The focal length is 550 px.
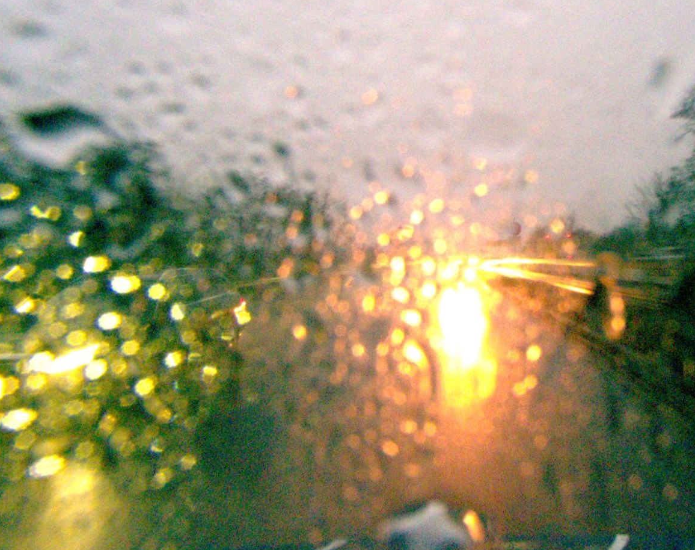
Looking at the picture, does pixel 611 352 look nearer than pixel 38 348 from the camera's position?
No

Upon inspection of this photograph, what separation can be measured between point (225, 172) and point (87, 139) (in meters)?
15.9

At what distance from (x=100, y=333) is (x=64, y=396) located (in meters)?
0.90

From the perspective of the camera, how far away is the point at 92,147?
22.0m

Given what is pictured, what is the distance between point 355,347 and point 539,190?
68.8 feet

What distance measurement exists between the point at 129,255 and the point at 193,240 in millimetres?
6243

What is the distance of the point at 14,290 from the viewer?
1998cm

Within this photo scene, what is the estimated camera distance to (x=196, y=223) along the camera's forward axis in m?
32.3

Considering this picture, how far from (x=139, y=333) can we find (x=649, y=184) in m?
58.7

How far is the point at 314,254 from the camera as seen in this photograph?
52679mm

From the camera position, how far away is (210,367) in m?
9.01

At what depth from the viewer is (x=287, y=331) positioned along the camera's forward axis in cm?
1343

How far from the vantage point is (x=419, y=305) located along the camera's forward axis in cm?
1838

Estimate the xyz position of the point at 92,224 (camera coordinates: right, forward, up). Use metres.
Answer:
(-10.31, 24.90, 2.12)

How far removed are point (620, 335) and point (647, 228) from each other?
2105 inches

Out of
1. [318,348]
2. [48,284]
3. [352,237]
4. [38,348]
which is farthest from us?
[352,237]

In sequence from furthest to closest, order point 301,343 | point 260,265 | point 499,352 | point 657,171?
1. point 657,171
2. point 260,265
3. point 301,343
4. point 499,352

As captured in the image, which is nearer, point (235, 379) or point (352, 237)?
point (235, 379)

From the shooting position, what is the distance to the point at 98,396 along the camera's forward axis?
598 centimetres

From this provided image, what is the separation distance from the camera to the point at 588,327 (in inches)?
426

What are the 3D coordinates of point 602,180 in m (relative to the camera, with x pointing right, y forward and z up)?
(1.25, 2.51, 0.46)

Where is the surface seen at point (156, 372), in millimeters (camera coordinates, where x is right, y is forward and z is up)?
(-2158, 6870, -1119)

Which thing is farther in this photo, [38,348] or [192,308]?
[192,308]
